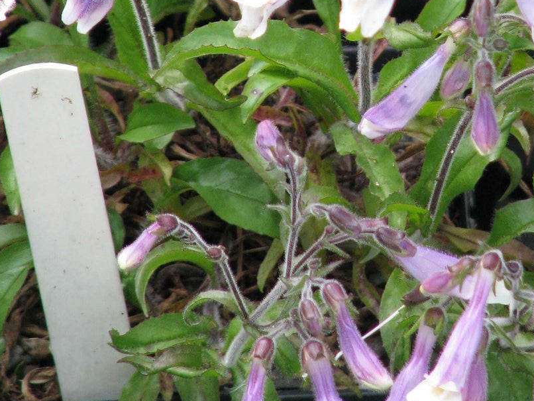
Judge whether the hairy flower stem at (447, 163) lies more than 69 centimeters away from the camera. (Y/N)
N.
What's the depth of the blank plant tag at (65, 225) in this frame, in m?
0.309 meters.
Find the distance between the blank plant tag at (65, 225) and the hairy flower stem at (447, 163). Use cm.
7.2 centimeters.
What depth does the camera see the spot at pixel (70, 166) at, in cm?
30.2 centimeters.
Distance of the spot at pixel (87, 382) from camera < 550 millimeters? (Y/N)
Y.
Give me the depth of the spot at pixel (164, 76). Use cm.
33.2 centimeters.
